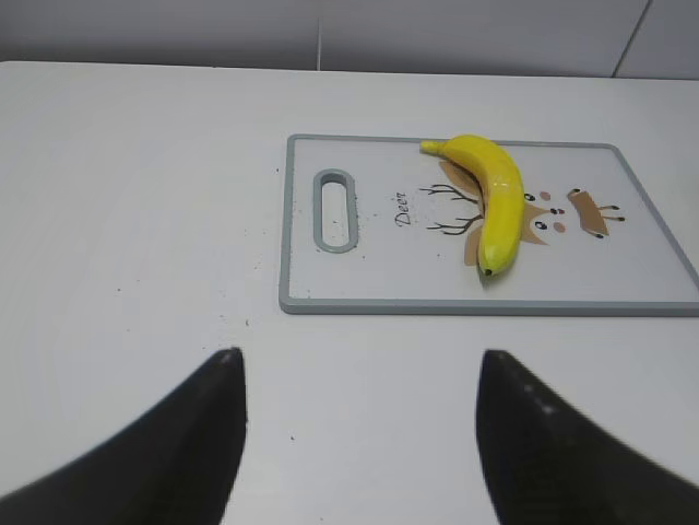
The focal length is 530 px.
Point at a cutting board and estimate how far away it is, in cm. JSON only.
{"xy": [328, 298], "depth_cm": 42.7}
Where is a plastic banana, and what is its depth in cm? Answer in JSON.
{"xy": [494, 203], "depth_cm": 47.2}
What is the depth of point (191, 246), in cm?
45.5
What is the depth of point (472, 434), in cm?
36.5
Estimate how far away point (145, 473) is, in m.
0.071
